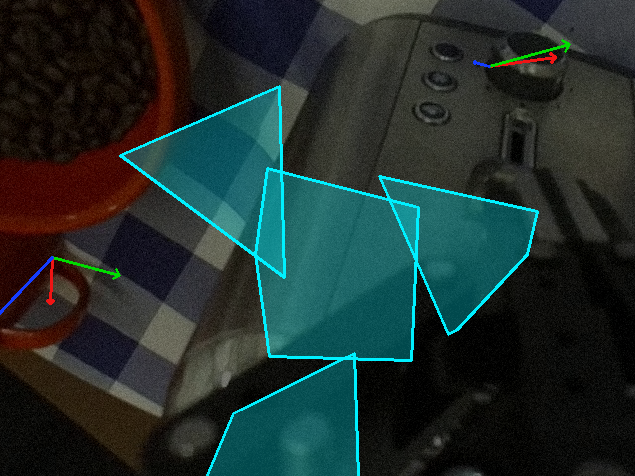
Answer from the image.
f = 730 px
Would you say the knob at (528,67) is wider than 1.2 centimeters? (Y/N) Y.
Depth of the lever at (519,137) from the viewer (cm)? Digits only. 23.0
